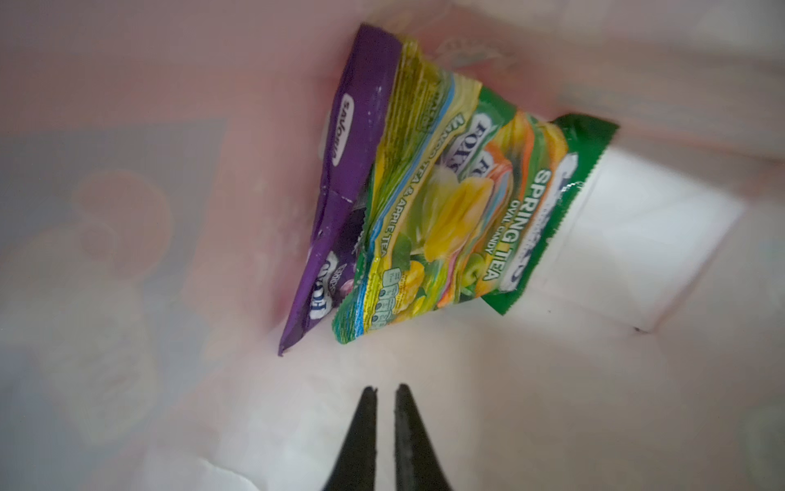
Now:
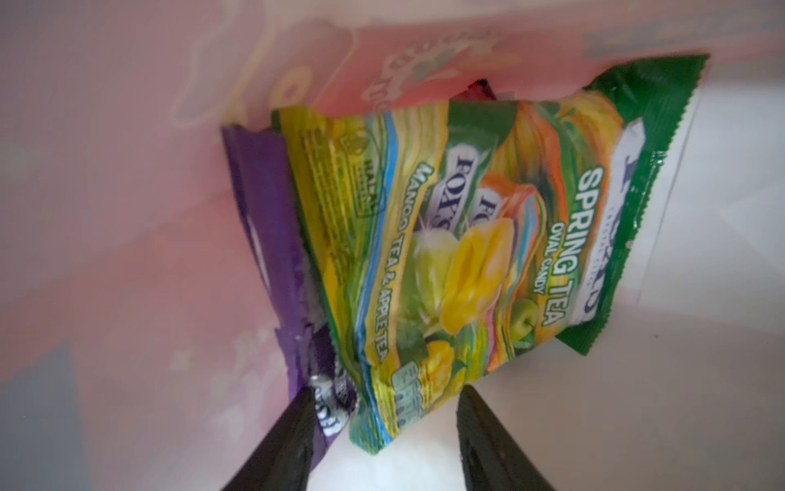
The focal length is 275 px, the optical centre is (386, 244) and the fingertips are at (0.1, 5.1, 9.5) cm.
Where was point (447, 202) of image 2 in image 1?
[461, 151]
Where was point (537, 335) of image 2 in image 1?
[477, 287]
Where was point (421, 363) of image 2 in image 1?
[403, 272]
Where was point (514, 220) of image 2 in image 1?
[494, 184]
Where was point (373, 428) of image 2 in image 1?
[351, 317]
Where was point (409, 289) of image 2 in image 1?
[416, 208]
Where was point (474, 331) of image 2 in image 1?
[440, 268]
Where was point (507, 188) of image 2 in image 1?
[498, 157]
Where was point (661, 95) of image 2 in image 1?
[590, 143]
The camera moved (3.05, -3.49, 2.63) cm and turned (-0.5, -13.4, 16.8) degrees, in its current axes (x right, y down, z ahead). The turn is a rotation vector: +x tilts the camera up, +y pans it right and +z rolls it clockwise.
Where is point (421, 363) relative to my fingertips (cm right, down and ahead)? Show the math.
Match in image 1: (403, 272)
Lens distortion: small
With the camera's turn undone = (403, 272) rotated by (0.5, 13.4, -16.8) degrees = (476, 255)
Disparity in y = 255 - 363 = -108 px
Pixels from centre = 255 - 244 = 11 px
Depth = (focal length · move down - pixels from centre · move ahead) / disparity = (275 · (-3.49) - 11 · 2.63) / (-108) = (-959.75 - 28.93) / (-108) = -988.68 / (-108) = 9.2 cm
Right of the camera ≈ 1.1 cm
Down from the camera ≈ 3.7 cm
Offset = (right, down, depth) - fingertips = (1.1, 3.7, 9.2) - (0.1, 5.1, 9.5) = (1.0, -1.4, -0.3) cm
If I closed now, would that point be between the fingertips? maybe
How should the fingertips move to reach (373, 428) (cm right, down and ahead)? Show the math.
Match in image 1: (351, 317)
Lens distortion: small
With the camera's turn undone = (351, 317) rotated by (0.5, 13.4, -16.8) degrees = (437, 313)
Disparity in y = 313 - 428 = -115 px
Pixels from centre = 313 - 244 = 69 px
Depth = (focal length · move down - pixels from centre · move ahead) / disparity = (275 · (-3.49) - 69 · 2.63) / (-115) = (-959.75 - 181.47) / (-115) = -1141.22 / (-115) = 9.9 cm
Right of the camera ≈ -0.5 cm
Down from the camera ≈ 6.2 cm
Offset = (right, down, depth) - fingertips = (-0.5, 6.2, 9.9) - (0.1, 5.1, 9.5) = (-0.6, 1.1, 0.4) cm
If I closed now, would that point be between the fingertips? maybe
